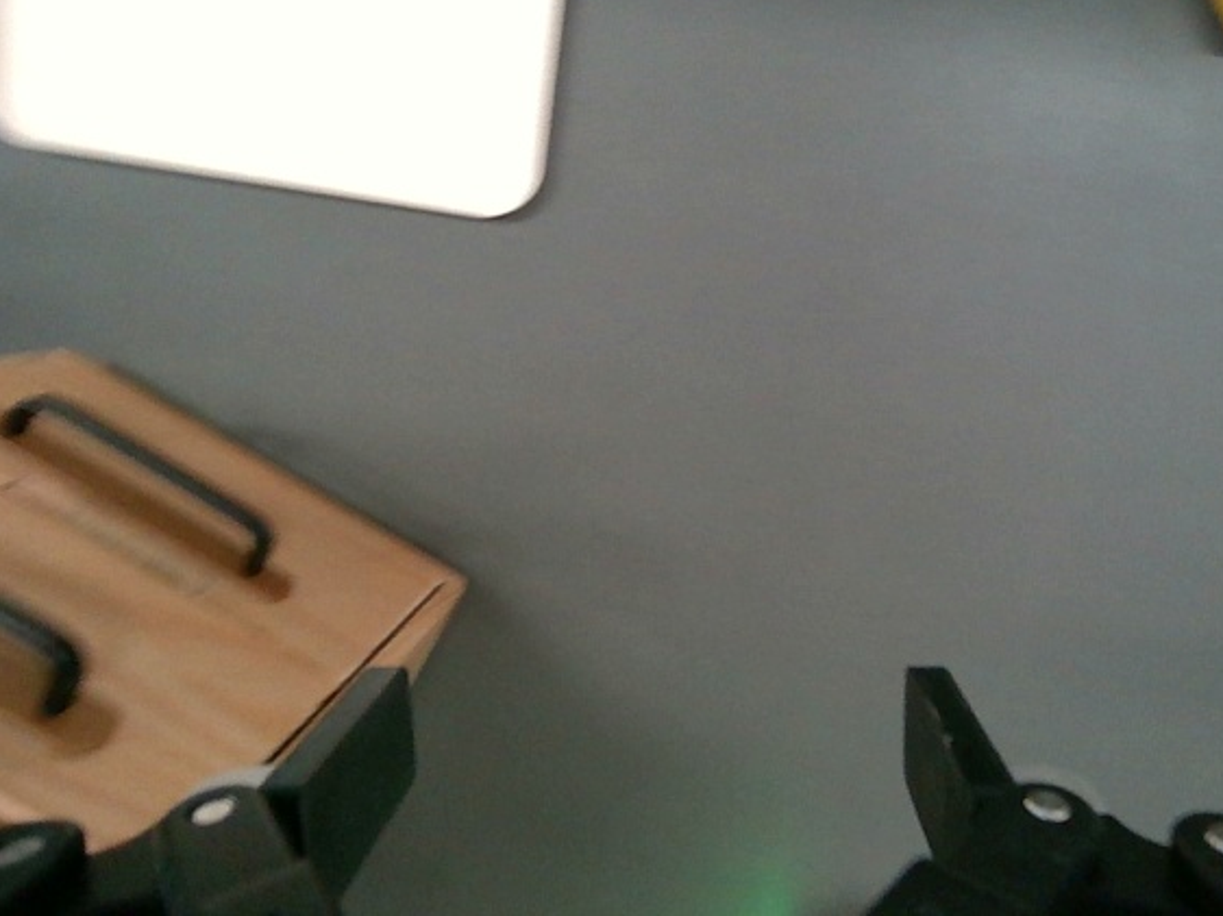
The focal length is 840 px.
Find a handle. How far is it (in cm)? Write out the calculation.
Pixel: (18, 623)
Opposite edges: (21, 610), (70, 702)
Span in the image = √((70 − 21)² + (702 − 610)²) = 104 px
Actual span ≈ 4.4 cm
Distance from the camera = focal length × actual span ÷ span in the image = 840 × 4.4 ÷ 104 = 35.5 cm
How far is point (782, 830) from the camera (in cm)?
66.1
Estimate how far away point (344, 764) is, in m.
0.115
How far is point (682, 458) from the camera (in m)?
0.601
